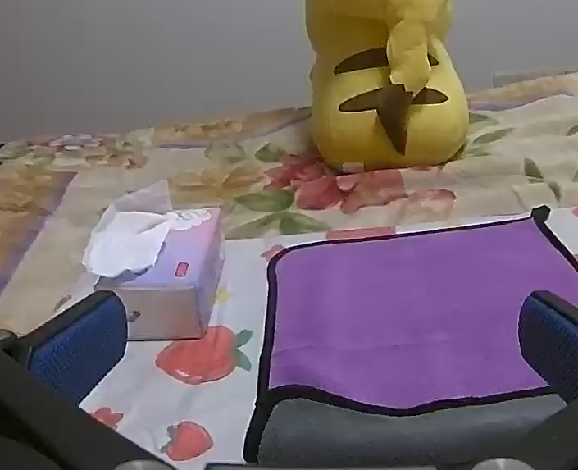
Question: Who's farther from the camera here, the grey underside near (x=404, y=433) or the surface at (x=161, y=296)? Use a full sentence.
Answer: From the camera's viewpoint, the farther of the grey underside near (x=404, y=433) and the surface at (x=161, y=296) is the surface at (x=161, y=296).

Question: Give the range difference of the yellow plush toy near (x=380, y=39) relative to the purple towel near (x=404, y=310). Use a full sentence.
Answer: Compared with the purple towel near (x=404, y=310), the yellow plush toy near (x=380, y=39) is farther from the lens by 286 mm.

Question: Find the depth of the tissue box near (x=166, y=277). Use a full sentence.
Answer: Looking through the camera, the tissue box near (x=166, y=277) is about 499 mm away.

